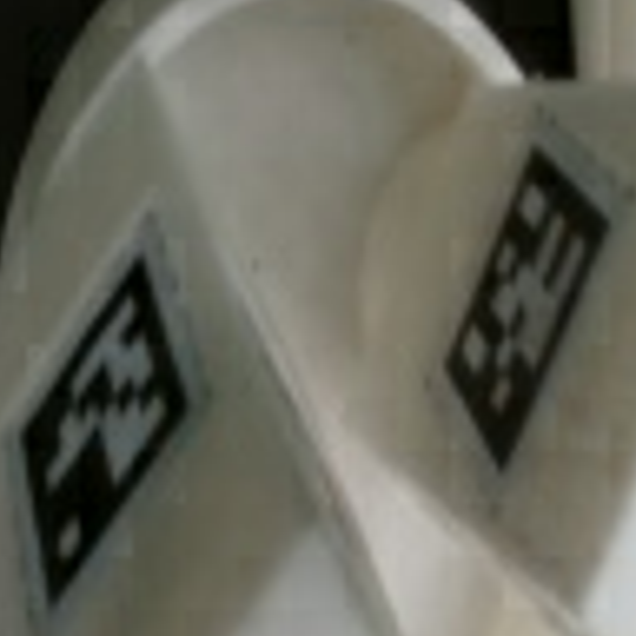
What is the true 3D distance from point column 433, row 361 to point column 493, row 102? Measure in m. Approximately 0.023 m
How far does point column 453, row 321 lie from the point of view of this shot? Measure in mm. Approximately 143 mm
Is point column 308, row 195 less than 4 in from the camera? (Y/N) N
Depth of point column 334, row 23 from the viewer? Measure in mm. Approximately 171 mm
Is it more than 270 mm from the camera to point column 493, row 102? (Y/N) N
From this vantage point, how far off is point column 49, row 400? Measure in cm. Approximately 12.9 cm
